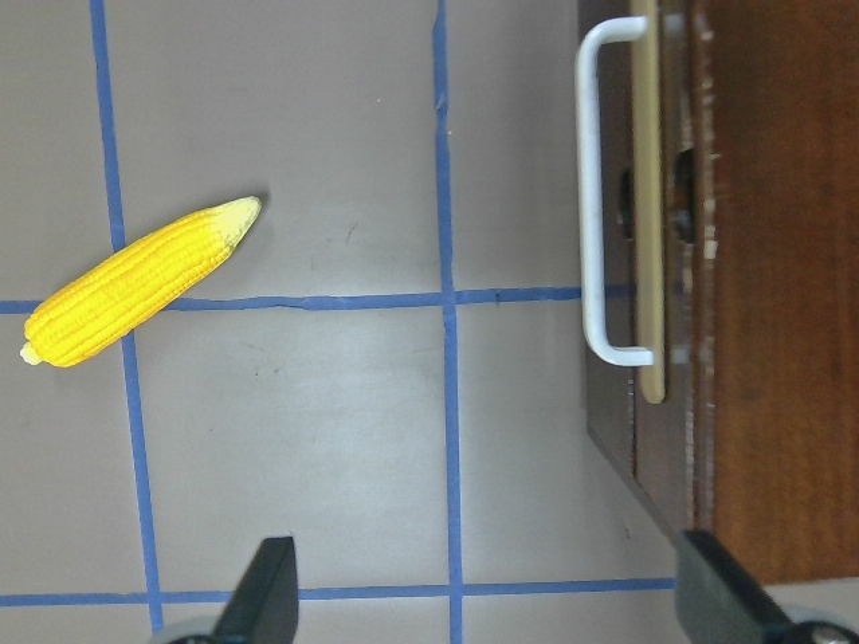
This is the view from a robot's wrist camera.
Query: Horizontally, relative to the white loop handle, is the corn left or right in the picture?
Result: Left
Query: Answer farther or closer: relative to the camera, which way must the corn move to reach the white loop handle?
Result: Closer
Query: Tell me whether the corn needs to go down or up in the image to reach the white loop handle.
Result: Up
